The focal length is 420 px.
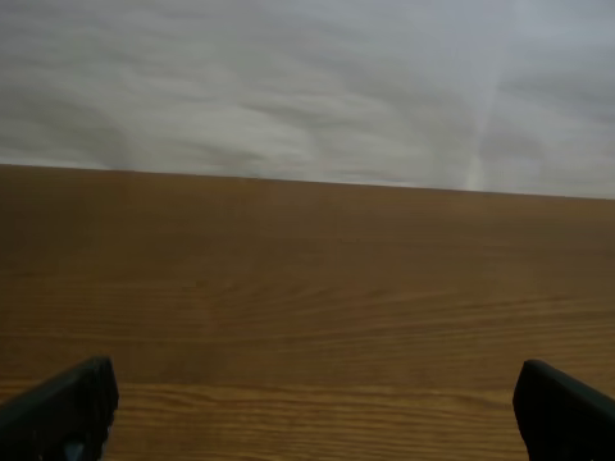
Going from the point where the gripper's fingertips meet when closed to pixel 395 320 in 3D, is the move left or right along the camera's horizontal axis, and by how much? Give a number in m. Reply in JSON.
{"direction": "right", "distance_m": 0.080}

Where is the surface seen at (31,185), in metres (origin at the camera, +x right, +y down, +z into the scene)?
(-0.389, -0.064, 0.584)

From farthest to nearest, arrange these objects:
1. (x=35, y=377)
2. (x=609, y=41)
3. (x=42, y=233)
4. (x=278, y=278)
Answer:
1. (x=609, y=41)
2. (x=42, y=233)
3. (x=278, y=278)
4. (x=35, y=377)

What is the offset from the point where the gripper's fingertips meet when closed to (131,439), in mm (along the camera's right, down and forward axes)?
(-116, 101, 173)

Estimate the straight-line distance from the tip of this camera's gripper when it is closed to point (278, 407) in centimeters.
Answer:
21.9

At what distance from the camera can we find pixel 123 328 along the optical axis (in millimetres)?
355

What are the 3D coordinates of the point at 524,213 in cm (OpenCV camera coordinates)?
(31.9, -2.5, 60.3)

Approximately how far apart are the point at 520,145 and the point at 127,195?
58.0cm

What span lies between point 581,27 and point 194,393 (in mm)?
638

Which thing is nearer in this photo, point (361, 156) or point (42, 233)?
point (42, 233)

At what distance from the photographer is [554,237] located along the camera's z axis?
1.774 feet

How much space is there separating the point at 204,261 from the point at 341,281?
147 millimetres

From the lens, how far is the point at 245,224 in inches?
20.48

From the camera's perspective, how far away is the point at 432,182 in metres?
0.657

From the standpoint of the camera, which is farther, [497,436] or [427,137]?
[427,137]

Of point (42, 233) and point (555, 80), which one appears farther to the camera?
point (555, 80)

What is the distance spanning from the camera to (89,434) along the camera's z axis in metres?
0.090

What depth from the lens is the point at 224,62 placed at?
569mm

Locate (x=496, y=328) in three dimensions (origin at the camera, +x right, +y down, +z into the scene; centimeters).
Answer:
(17.4, 9.0, 37.8)

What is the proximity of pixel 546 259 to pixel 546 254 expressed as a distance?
12mm

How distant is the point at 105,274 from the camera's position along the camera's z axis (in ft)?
1.373

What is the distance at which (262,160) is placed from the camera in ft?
2.102

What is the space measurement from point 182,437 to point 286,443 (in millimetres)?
69

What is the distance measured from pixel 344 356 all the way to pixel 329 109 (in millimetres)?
381

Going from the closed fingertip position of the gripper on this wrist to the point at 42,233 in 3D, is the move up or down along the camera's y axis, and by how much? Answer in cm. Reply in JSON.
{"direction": "up", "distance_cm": 3.2}

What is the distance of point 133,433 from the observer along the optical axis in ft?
0.900

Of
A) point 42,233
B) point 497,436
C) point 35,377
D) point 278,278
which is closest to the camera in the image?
point 497,436
